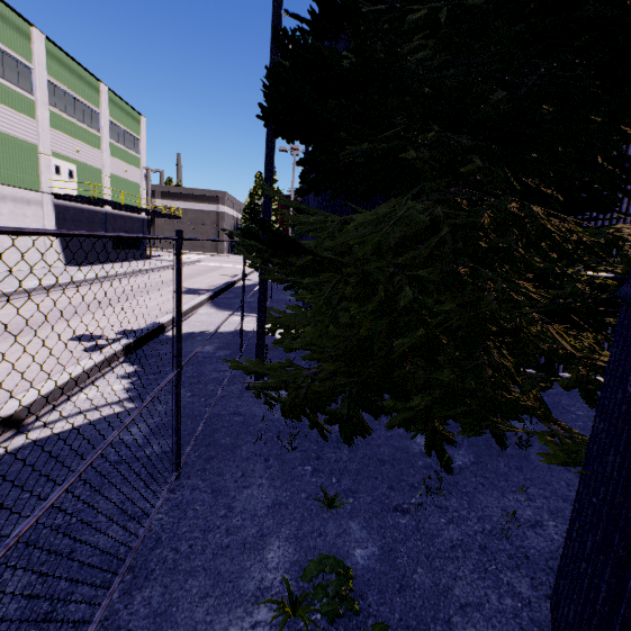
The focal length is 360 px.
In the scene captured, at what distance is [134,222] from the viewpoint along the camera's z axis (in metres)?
38.9

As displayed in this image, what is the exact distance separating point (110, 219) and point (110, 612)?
36.9 meters

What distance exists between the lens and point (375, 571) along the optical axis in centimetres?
357

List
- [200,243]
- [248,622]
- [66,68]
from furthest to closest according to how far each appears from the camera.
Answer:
[200,243], [66,68], [248,622]

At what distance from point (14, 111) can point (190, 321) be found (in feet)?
63.9

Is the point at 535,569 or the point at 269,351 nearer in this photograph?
the point at 535,569

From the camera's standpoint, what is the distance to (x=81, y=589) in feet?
10.5

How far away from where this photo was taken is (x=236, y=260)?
2158 inches

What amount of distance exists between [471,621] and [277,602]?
172cm

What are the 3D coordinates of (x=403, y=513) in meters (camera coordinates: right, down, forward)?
(1.08, 2.42, 4.39)

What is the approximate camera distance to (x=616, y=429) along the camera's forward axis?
90.5 inches

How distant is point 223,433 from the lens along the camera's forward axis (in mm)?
5905

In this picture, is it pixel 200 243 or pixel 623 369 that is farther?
pixel 200 243

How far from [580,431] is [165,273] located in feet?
94.2

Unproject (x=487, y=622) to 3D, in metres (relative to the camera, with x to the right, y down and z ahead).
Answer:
(1.52, 2.70, 3.14)

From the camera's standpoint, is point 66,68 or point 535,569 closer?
point 535,569

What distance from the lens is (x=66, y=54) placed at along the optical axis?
26.2 metres

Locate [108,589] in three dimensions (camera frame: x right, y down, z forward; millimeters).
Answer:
(-1752, 2325, 3099)

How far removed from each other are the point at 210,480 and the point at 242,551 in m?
1.24

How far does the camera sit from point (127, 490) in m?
4.46

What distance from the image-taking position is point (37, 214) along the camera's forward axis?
24.6 metres

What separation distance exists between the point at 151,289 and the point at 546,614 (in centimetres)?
2130

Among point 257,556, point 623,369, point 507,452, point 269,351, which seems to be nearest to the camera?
point 623,369
